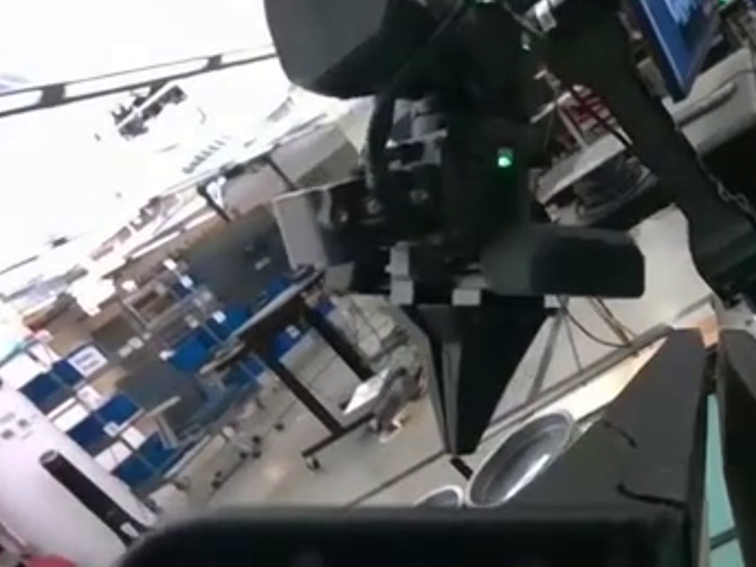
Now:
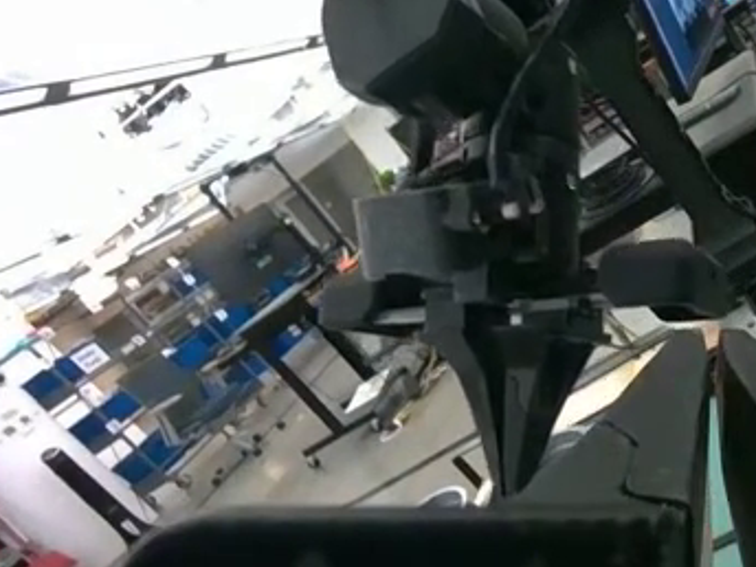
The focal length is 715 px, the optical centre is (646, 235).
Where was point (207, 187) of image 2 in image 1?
[204, 189]
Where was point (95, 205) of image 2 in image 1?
[92, 208]
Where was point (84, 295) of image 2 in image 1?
[81, 298]
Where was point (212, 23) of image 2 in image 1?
[207, 24]
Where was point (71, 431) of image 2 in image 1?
[69, 434]
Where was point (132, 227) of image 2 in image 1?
[129, 229]
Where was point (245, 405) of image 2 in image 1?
[243, 407]
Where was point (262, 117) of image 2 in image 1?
[259, 118]
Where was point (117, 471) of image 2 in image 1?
[116, 474]
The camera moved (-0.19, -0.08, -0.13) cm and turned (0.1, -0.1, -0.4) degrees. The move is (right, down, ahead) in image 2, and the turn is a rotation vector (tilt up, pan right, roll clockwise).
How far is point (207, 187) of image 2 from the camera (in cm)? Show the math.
Same point in image 1: (204, 189)
Lens distortion: small
With the camera's turn undone = (204, 189) rotated by (-0.1, 0.1, 0.4) degrees = (206, 187)
Disparity in x = 206 − 207 = -1 px, too small to triangulate
Estimated depth ≈ 501.0 cm
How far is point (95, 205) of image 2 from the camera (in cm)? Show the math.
Same point in image 1: (92, 208)
Lens distortion: too large to triangulate
Estimated depth ≈ 486.3 cm
